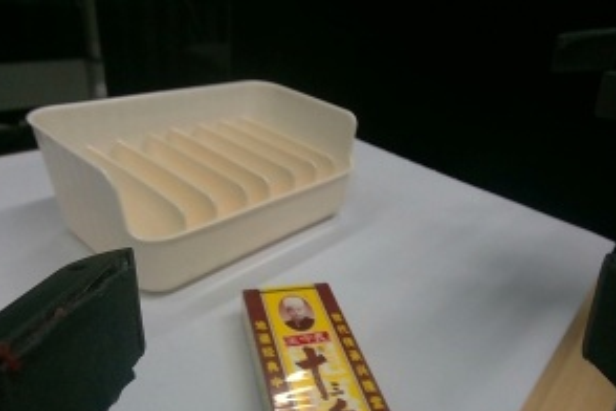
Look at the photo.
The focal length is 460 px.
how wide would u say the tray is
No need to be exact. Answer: about 24 centimeters
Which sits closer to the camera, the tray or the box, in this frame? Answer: the box
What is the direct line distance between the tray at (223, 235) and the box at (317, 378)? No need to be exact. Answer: about 13 centimeters
